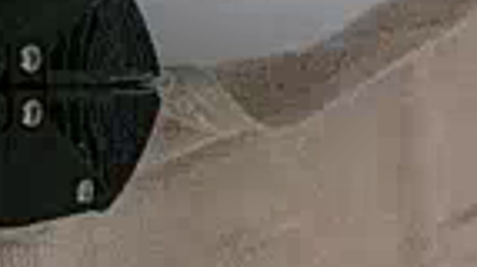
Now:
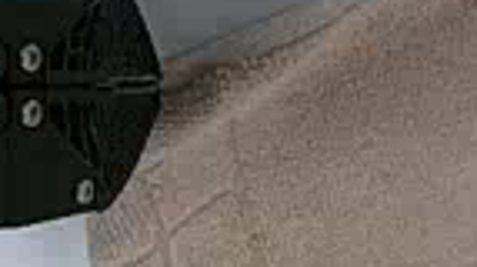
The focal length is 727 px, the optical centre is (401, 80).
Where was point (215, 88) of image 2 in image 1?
out of view
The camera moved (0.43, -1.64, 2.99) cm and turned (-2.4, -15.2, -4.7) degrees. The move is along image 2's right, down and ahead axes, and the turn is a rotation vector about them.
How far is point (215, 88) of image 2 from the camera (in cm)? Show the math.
Same point in image 1: out of view, so can't triangulate
Depth ≈ 21.8 cm
